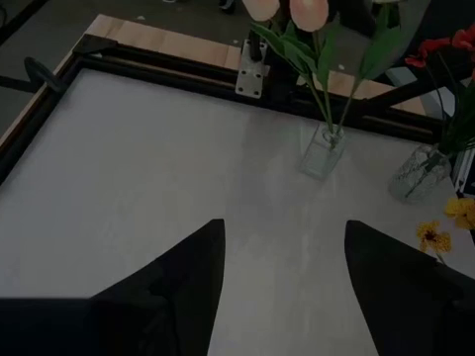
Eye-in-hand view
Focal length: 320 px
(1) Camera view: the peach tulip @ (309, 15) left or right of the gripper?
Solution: Right.
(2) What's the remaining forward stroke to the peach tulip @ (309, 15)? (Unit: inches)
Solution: 8.6in.
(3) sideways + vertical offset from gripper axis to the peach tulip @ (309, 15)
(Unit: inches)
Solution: Right by 1.3in, up by 3.8in.
